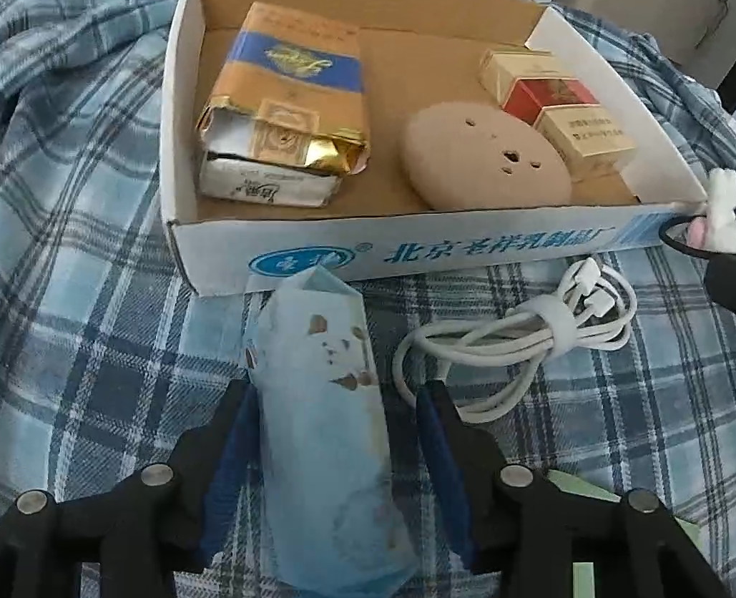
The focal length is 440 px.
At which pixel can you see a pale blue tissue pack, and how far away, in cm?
[330,453], 9.8 cm

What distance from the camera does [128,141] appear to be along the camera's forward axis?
16.6cm

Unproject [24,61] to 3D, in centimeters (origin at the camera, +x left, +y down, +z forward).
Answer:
(17.4, -12.0, 14.8)

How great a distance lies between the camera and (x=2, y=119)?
0.146 meters

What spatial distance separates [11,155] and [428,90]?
211mm

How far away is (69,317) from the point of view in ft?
0.415

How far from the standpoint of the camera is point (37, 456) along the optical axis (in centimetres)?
10.3

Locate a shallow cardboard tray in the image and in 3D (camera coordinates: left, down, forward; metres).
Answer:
(410, 253), at (-0.014, -0.014, 0.139)

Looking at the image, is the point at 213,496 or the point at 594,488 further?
the point at 594,488

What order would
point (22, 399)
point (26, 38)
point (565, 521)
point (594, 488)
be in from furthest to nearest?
1. point (26, 38)
2. point (594, 488)
3. point (22, 399)
4. point (565, 521)

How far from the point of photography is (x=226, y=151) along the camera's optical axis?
13.7cm

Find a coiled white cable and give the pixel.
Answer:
(518, 342)

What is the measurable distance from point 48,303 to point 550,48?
1.071 ft

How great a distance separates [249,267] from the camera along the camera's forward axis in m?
0.126

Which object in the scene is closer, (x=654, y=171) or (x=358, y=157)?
(x=358, y=157)

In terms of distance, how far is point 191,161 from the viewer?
141 mm

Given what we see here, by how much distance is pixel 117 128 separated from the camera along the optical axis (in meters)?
0.167

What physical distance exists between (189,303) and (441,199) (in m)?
0.100

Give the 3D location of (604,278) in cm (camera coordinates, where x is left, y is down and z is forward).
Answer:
(-10.6, -0.8, 17.6)

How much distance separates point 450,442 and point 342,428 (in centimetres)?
2.5
